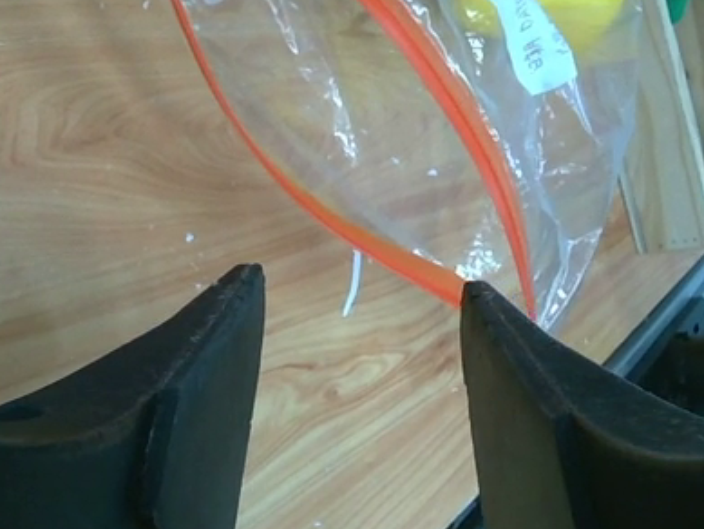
Which is at less depth: the spot at (482,292) or the spot at (616,78)?
Answer:
It's the spot at (482,292).
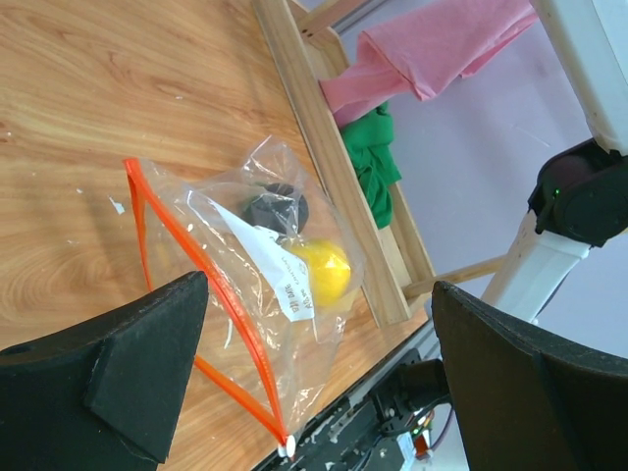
Which is at less depth: the spot at (371,139) or the spot at (343,416)?
Answer:
It's the spot at (343,416).
